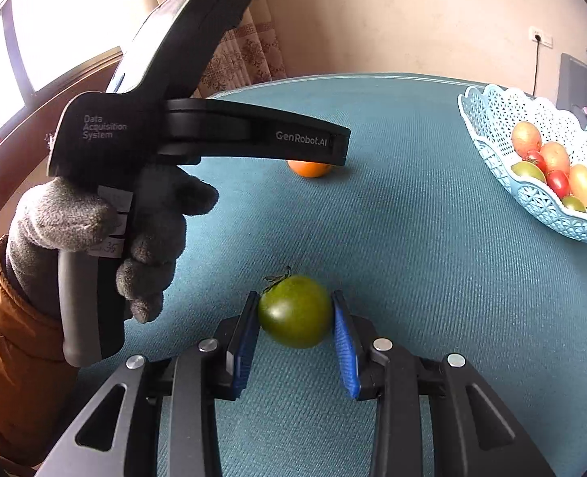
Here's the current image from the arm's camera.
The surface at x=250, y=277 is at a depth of 163 millimeters.
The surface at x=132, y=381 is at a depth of 53 millimeters.
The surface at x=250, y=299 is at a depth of 111 millimeters.
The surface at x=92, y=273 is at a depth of 79 millimeters.
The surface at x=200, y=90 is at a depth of 654 millimeters.
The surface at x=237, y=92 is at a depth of 464 millimeters.
